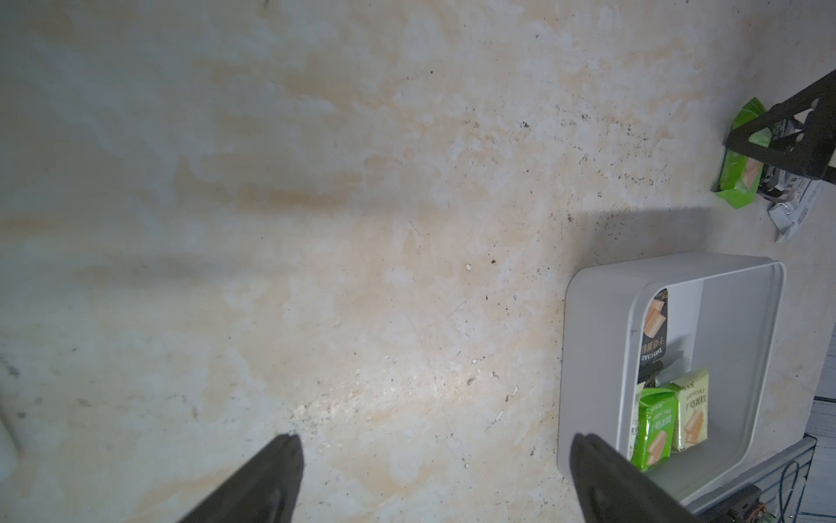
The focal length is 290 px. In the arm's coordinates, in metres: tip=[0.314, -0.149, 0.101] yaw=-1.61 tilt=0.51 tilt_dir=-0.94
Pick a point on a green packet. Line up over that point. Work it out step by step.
Green packet: pixel (657, 404)
Going straight down, the gripper lands at: (363, 334)
Gap right in the image ≈ 0.238 m
Gap up in the image ≈ -0.081 m
Image right, in the arm's axes = (cos(yaw), sin(yaw)) = (cos(-1.61), sin(-1.61)) = (-0.039, -0.999)
Image up, in the arm's axes = (-sin(yaw), cos(yaw)) = (0.999, -0.039)
Move = gap right × image right + gap up × image up = 0.238 × (-0.039, -0.999) + (-0.081) × (0.999, -0.039) = (-0.090, -0.235) m
Goal = tip + move = (0.314, -0.149) + (-0.090, -0.235) = (0.224, -0.384) m
Distance to move = √((-0.090)² + (-0.235)²) = 0.252 m
Already lined up (within 0.02 m)? 0.252 ≥ 0.02, so no
